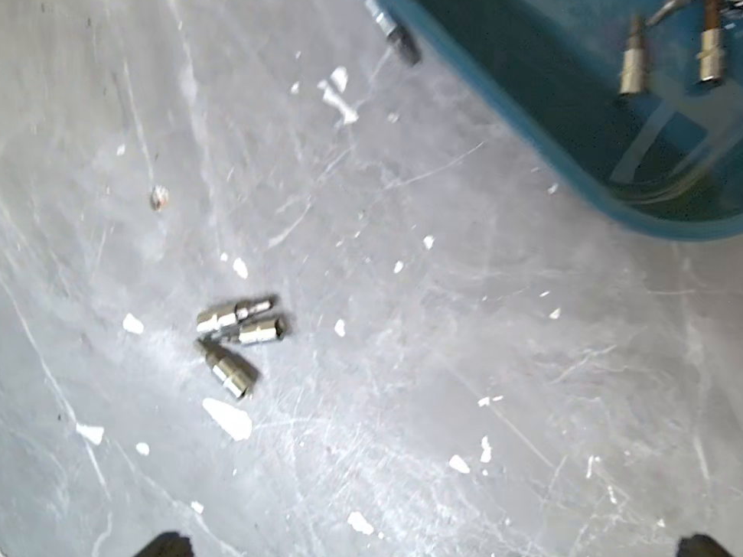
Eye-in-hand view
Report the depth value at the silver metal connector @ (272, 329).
9.5 inches
